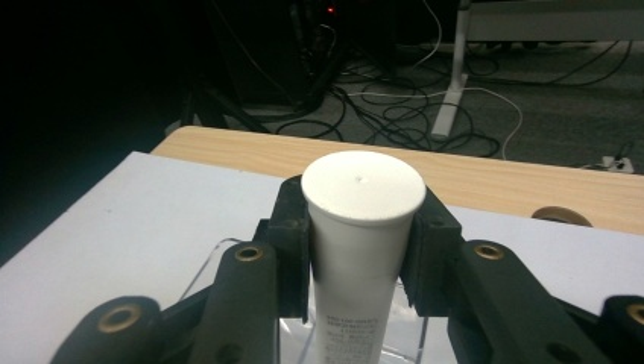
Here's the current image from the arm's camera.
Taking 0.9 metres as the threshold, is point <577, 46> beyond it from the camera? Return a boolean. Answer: True
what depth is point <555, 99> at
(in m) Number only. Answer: 1.38
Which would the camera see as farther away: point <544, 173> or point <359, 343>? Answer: point <544, 173>
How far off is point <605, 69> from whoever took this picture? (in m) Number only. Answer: 1.47
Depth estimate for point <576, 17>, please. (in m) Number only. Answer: 1.21
